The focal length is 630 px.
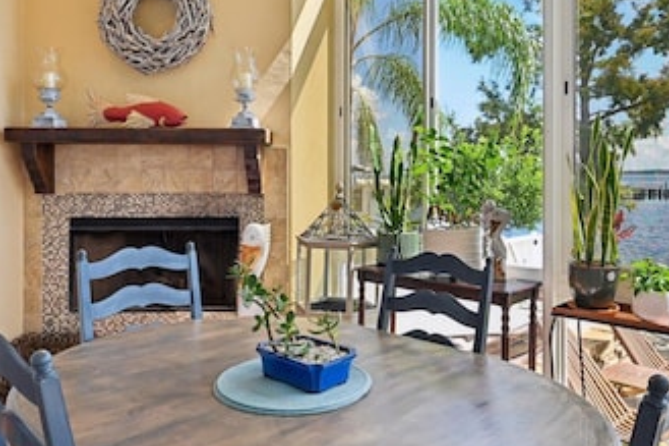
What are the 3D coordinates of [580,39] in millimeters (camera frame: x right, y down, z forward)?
(1108, -827, 2745)

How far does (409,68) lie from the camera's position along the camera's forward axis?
3.58m

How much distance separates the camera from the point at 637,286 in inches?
93.6

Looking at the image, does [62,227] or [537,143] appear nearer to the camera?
[537,143]

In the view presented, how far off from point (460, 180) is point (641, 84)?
35.7 inches

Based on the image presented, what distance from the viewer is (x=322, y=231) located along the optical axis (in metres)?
3.50

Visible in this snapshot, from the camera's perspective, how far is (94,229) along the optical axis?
12.7 ft

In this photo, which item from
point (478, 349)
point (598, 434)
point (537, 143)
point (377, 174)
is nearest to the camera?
point (598, 434)

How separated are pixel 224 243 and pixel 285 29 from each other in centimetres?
136

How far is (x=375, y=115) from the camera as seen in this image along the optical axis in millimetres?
3807

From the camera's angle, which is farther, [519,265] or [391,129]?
[391,129]

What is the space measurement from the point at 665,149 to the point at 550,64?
0.64 meters

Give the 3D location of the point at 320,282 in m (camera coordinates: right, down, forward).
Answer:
(-0.09, 0.36, 4.00)

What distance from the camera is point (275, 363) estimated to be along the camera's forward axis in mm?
1443

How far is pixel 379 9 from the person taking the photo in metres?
3.76

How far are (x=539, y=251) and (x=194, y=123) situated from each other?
6.97ft

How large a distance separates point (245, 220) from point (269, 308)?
238 centimetres

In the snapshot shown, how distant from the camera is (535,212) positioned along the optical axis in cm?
294

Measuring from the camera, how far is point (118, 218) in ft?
12.7

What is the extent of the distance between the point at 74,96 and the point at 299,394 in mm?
3038

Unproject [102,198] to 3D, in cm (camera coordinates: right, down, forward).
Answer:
(-140, -16, 385)

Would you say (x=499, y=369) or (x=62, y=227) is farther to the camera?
(x=62, y=227)

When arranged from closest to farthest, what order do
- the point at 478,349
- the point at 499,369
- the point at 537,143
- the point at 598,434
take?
the point at 598,434, the point at 499,369, the point at 478,349, the point at 537,143
